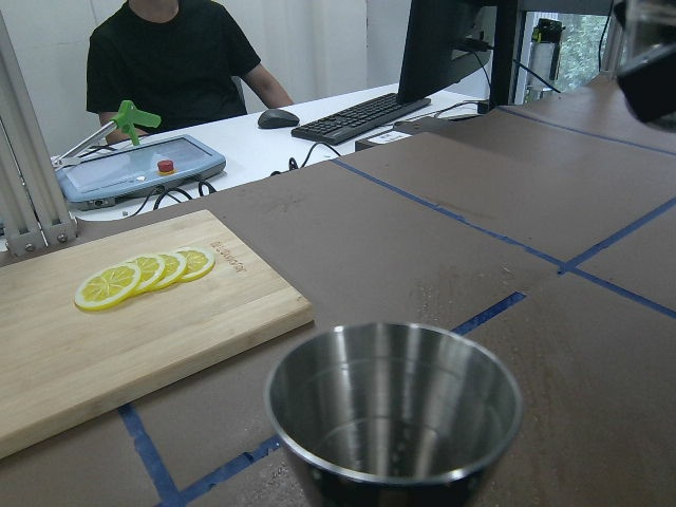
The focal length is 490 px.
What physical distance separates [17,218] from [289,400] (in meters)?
0.507

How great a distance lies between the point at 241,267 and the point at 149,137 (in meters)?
0.912

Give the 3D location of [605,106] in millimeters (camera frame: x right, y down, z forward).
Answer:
(528, -297, 968)

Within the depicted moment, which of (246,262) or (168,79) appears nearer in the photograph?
(246,262)

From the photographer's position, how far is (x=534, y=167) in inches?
27.69

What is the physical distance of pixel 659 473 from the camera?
0.285 m

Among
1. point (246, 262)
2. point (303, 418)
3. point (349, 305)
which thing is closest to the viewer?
point (303, 418)

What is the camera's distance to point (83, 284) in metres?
0.440

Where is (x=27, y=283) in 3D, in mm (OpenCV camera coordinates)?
(-288, 25, 454)

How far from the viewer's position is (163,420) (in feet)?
1.090

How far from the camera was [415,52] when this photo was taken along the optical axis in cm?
85.5

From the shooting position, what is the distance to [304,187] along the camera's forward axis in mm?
667

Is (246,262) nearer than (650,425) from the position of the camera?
No

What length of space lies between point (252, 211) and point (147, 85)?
1.099 meters

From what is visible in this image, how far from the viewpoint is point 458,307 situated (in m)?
0.429

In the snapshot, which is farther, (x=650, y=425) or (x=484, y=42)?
(x=484, y=42)

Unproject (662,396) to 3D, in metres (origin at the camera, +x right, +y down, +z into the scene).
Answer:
(0.222, 0.096, 0.335)

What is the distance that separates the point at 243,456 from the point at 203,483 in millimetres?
27

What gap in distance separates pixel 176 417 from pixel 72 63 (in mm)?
2280

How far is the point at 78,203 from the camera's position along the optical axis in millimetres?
861

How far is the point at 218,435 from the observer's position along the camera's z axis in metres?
0.320

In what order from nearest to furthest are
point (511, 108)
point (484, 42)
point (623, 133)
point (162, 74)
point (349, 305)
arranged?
point (349, 305)
point (623, 133)
point (511, 108)
point (484, 42)
point (162, 74)

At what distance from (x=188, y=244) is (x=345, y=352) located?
1.318 feet
